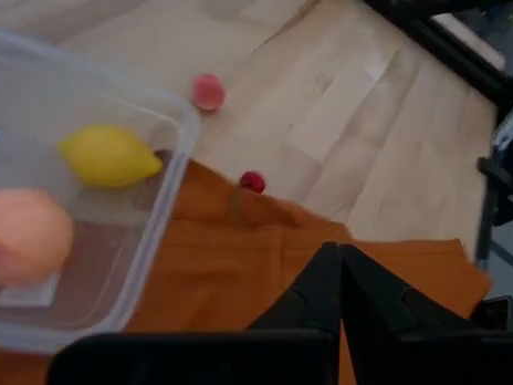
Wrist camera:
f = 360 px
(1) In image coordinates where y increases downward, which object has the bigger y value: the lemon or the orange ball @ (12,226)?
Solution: the orange ball
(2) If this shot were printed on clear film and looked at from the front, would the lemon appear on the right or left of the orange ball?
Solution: right
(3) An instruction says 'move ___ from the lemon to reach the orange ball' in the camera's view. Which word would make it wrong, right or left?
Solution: right
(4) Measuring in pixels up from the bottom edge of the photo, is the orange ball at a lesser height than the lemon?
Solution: yes
